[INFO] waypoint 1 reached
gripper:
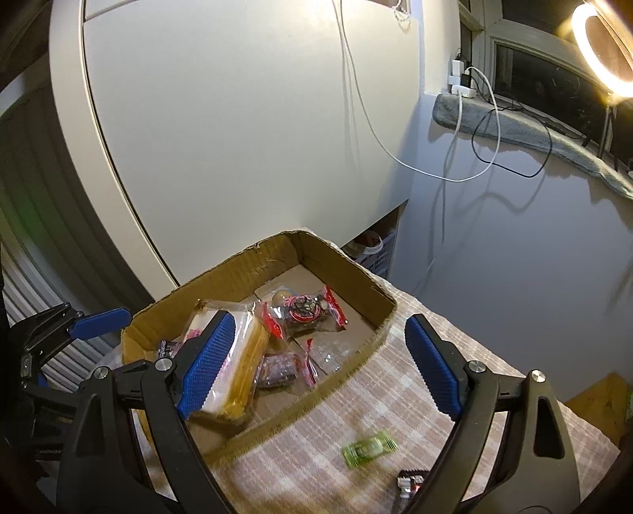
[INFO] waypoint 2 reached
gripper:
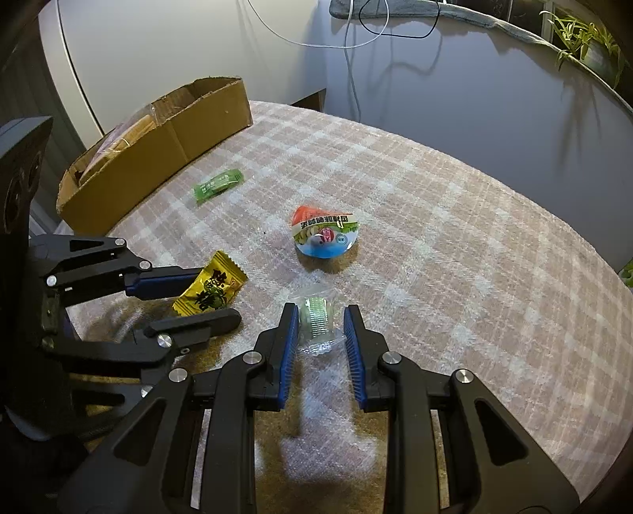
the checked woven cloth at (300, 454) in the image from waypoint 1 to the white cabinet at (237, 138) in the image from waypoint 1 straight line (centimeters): 35.2
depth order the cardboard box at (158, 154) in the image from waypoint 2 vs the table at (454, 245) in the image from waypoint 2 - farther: cardboard box
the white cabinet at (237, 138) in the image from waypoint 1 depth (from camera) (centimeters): 26.8
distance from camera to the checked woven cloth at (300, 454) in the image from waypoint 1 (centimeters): 16.3
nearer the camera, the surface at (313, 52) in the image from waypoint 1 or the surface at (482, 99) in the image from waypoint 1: surface at (313, 52) in the image from waypoint 1
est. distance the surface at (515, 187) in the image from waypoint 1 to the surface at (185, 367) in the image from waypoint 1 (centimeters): 63.6
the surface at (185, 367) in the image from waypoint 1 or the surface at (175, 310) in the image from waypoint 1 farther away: surface at (175, 310) in the image from waypoint 1
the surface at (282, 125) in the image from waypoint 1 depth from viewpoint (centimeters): 30.2
